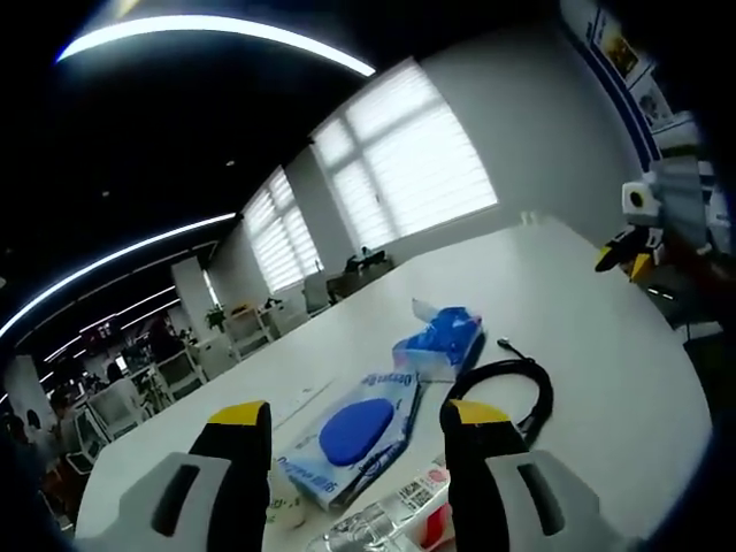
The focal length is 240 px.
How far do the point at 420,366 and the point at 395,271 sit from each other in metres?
1.262

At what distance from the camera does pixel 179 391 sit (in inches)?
75.86

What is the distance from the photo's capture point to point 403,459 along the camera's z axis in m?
0.203

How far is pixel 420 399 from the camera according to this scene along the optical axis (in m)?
0.292

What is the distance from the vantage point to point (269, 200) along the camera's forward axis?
382.9 cm

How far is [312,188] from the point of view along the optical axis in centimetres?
307.0

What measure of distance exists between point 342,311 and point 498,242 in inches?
33.34

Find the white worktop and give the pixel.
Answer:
(598, 346)

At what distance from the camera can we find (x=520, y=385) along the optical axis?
0.726 feet

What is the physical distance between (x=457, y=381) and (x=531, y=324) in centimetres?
17.3

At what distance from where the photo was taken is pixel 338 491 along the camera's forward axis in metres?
0.165

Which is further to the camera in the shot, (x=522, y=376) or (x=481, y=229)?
(x=481, y=229)

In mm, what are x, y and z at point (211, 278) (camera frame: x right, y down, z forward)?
(-3900, -314, 5373)

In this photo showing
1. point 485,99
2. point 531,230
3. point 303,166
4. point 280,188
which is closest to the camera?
point 531,230

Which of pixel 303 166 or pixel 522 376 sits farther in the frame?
pixel 303 166

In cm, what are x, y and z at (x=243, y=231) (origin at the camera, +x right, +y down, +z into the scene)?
(-258.9, -128.2, 470.2)

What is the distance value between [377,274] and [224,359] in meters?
2.169

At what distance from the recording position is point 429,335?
0.324 meters
